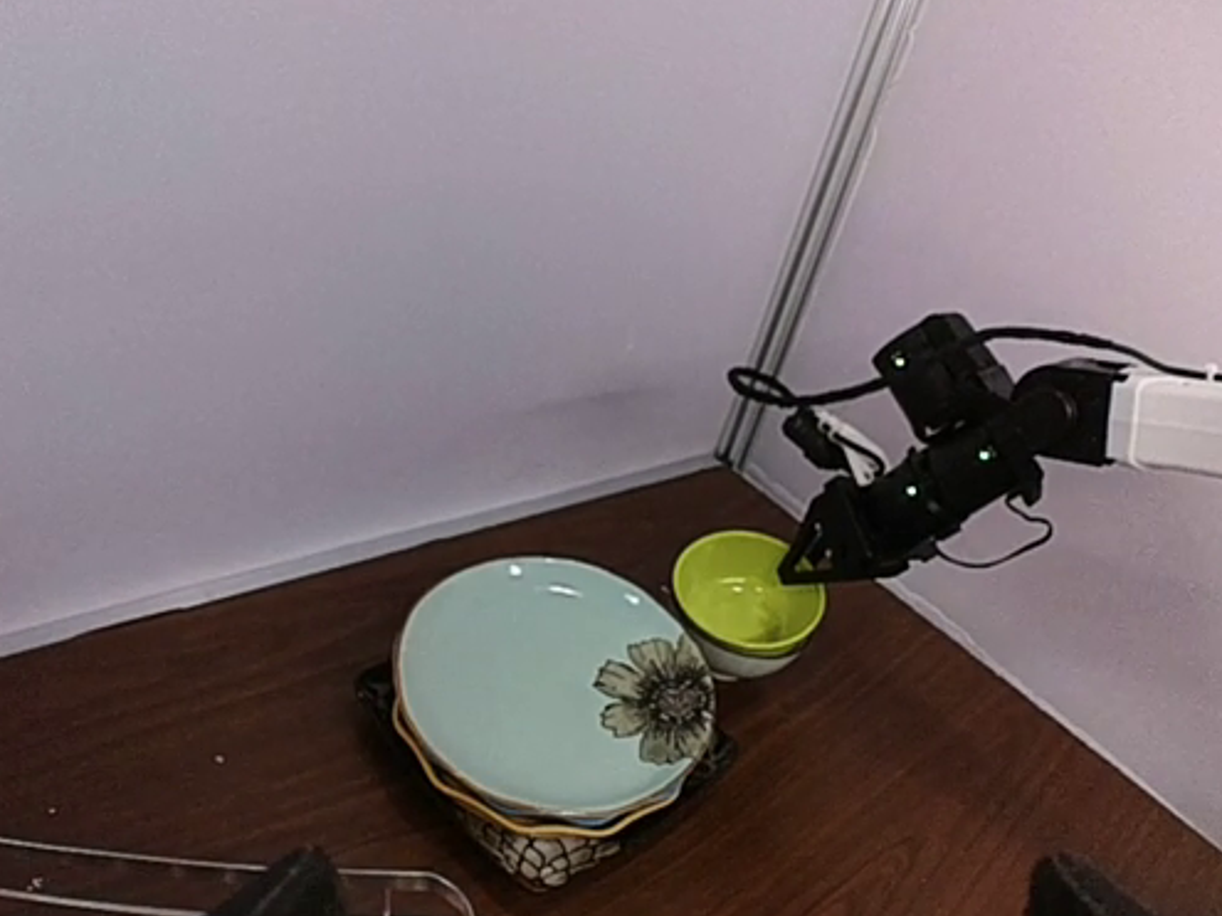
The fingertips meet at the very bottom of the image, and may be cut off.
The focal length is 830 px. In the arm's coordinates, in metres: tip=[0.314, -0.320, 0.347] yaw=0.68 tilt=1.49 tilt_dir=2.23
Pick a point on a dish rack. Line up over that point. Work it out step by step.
Dish rack: pixel (70, 912)
Spot straight below the gripper: below the picture
Gap right in the picture ≈ -0.236 m
Gap up in the picture ≈ 0.106 m
Picture right, in the arm's axes = (cos(yaw), sin(yaw)) = (cos(0.68), sin(0.68)) = (0.778, 0.629)
Picture up, in the arm's axes = (-sin(yaw), cos(yaw)) = (-0.629, 0.778)
Move = gap right × picture right + gap up × picture up = -0.236 × (0.778, 0.629) + 0.106 × (-0.629, 0.778) = (-0.250, -0.066) m
Goal = tip + move = (0.314, -0.320) + (-0.250, -0.066) = (0.064, -0.386) m
Distance to move = √((-0.250)² + (-0.066)²) = 0.259 m
Already lined up (within 0.02 m)? 0.259 ≥ 0.02, so no
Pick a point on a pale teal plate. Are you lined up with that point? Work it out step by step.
Pale teal plate: pixel (551, 687)
Spot straight below the gripper: below the picture
Gap right in the picture ≈ -0.008 m
Gap up in the picture ≈ 0.315 m
Picture right, in the arm's axes = (cos(yaw), sin(yaw)) = (cos(0.68), sin(0.68)) = (0.778, 0.629)
Picture up, in the arm's axes = (-sin(yaw), cos(yaw)) = (-0.629, 0.778)
Move = gap right × picture right + gap up × picture up = -0.008 × (0.778, 0.629) + 0.315 × (-0.629, 0.778) = (-0.204, 0.240) m
Goal = tip + move = (0.314, -0.320) + (-0.204, 0.240) = (0.110, -0.080) m
Distance to move = √((-0.204)² + 0.240²) = 0.315 m
Lined up (within 0.02 m)? 0.315 ≥ 0.02, so no
